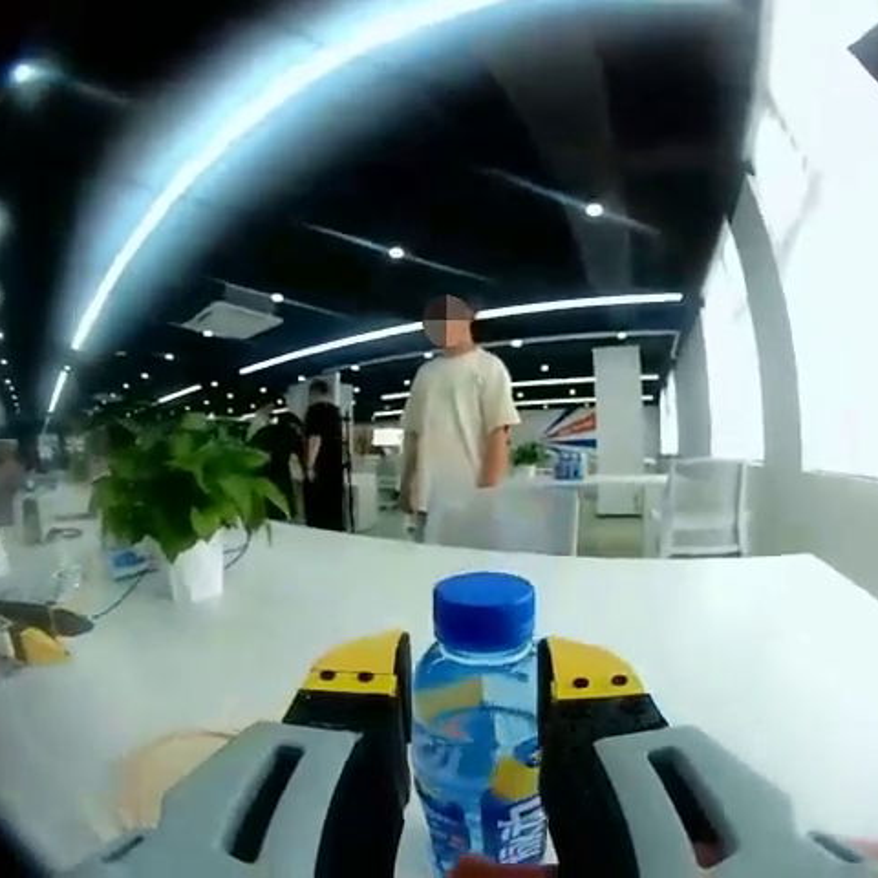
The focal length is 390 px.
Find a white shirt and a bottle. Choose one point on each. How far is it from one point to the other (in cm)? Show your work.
White shirt: pixel (461, 394), depth ≈ 146.9 cm
Bottle: pixel (472, 741), depth ≈ 11.4 cm
Gap in the image plane ≈ 32.5 cm
Depth gap = 146.9 - 11.4 = 135.5 cm
Straight-line distance = √(gap in the image plane² + depth gap²) = √(32.5² + 135.5²) = 139.3 cm
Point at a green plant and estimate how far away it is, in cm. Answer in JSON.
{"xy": [185, 480], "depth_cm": 45.9}
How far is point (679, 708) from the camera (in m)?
0.280
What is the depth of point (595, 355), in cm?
528.7
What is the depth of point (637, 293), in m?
3.785
